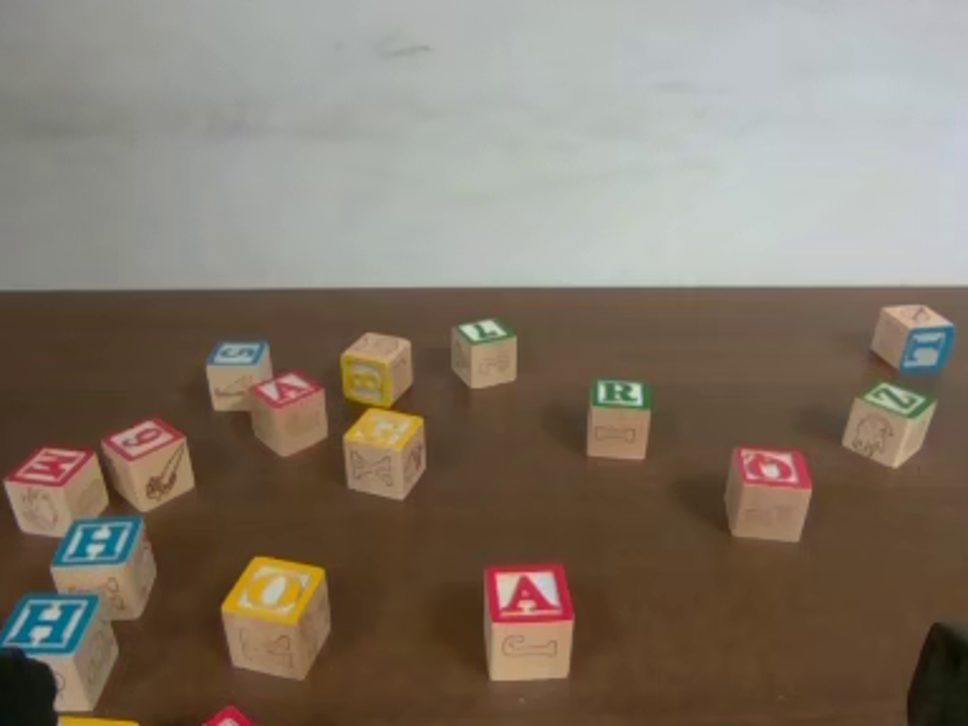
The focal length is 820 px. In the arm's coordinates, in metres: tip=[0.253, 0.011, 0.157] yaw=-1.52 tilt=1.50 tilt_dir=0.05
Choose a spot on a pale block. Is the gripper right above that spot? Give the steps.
Pale block: pixel (56, 485)
Going straight down, the gripper lands: below the picture
Gap right in the picture ~ -0.178 m
Gap up in the picture ~ 0.229 m
Picture right, in the arm's axes = (cos(yaw), sin(yaw)) = (cos(-1.52), sin(-1.52)) = (0.051, -0.999)
Picture up, in the arm's axes = (-sin(yaw), cos(yaw)) = (0.999, 0.051)
Move = gap right * picture right + gap up * picture up = -0.178 * (0.051, -0.999) + 0.229 * (0.999, 0.051) = (0.220, 0.190) m
Goal = tip + move = (0.253, 0.011) + (0.220, 0.190) = (0.473, 0.201) m
Length of the move = sqrt(0.220**2 + 0.190**2) = 0.291 m
Lined up (within 0.02 m)? 0.291 >= 0.02, so no
